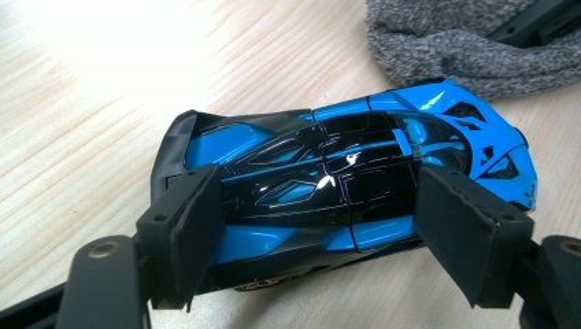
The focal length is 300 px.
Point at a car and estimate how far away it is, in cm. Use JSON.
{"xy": [319, 165], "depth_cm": 10.8}
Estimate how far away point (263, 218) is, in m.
0.10
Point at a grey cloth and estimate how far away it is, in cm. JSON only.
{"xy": [430, 44], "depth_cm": 14.4}
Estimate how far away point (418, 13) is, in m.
0.14
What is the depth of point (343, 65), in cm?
17.5
